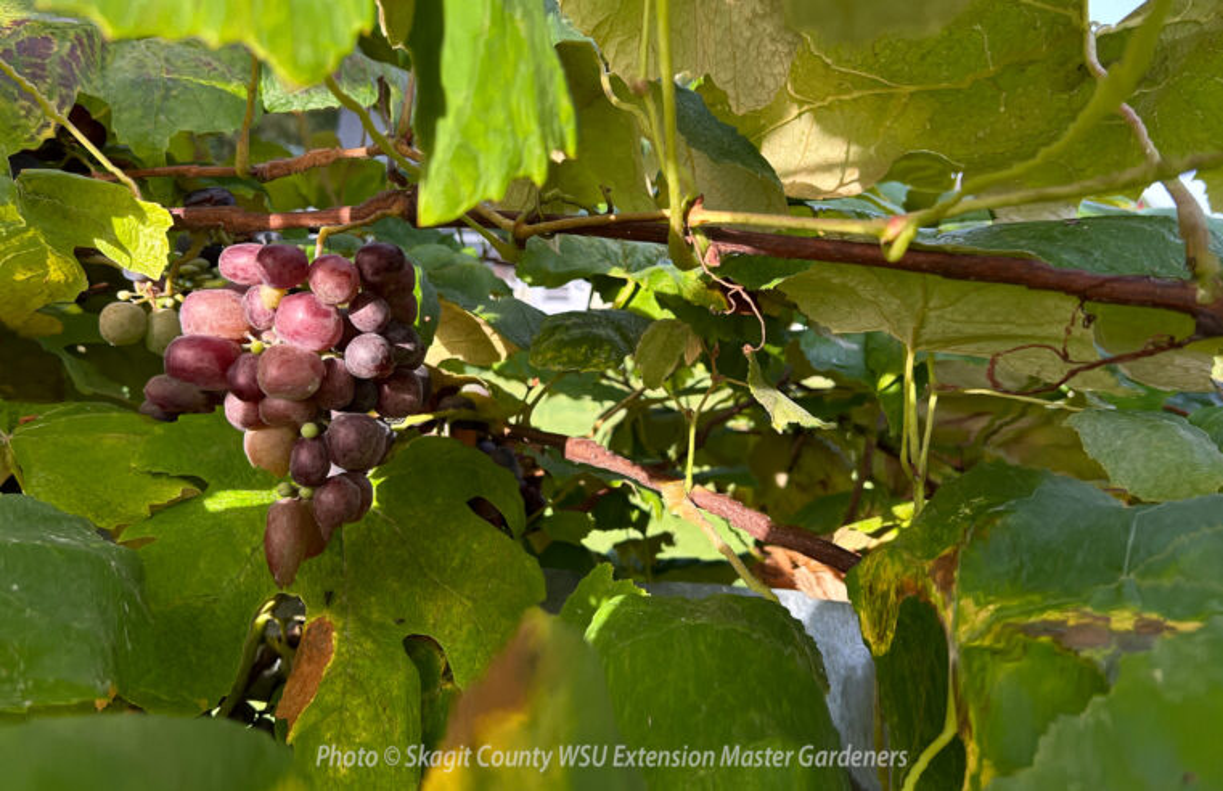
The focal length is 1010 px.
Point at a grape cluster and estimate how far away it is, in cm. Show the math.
Location: (301, 378)
Edge pixels: (291, 581), (294, 246)
Size in pixels = √((294 − 291)² + (581 − 246)²) = 335 px
Real size ≈ 11.0 cm
Distance = focal length × real size / size in pixels = 1010 × 11.0 / 335 = 33.2 cm
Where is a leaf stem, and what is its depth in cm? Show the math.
Location: (246, 122)
Edge pixels: (240, 176), (256, 58)
Size in pixels = √((256 − 240)² + (176 − 58)²) = 119 px
Real size ≈ 4.6 cm
Distance = focal length × real size / size in pixels = 1010 × 4.6 / 119 = 39.0 cm
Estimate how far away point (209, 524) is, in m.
0.36
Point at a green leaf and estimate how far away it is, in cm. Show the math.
Location: (94, 463)
Edge pixels: (12, 434), (190, 495)
Size in pixels = √((190 − 12)² + (495 − 434)²) = 188 px
Real size ≈ 7.2 cm
Distance = focal length × real size / size in pixels = 1010 × 7.2 / 188 = 38.7 cm
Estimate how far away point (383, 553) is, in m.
0.38
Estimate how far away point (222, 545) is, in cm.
35.8
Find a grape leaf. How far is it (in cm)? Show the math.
Location: (172, 92)
Edge pixels: (102, 98), (246, 81)
Size in pixels = √((246 − 102)² + (98 − 81)²) = 145 px
Real size ≈ 6.2 cm
Distance = focal length × real size / size in pixels = 1010 × 6.2 / 145 = 43.2 cm
